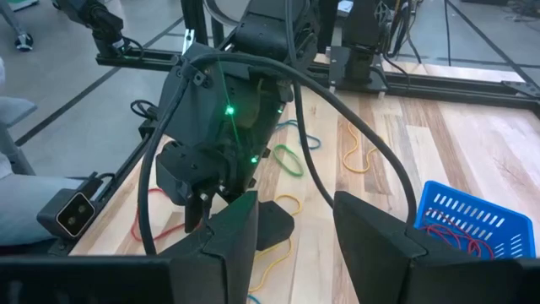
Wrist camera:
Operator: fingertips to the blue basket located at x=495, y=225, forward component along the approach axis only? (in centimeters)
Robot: 18.4
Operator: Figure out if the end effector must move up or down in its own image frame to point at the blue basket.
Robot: down
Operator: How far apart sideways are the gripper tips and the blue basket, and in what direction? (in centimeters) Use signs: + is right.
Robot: 26.3
